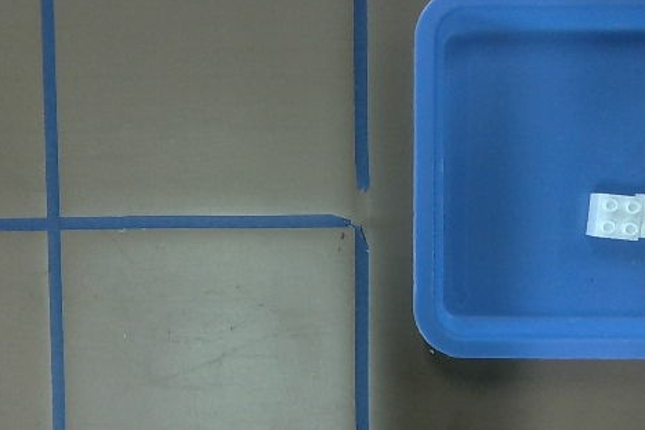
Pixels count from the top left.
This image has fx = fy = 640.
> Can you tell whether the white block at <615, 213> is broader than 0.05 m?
nope
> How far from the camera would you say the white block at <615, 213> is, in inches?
18.4 in
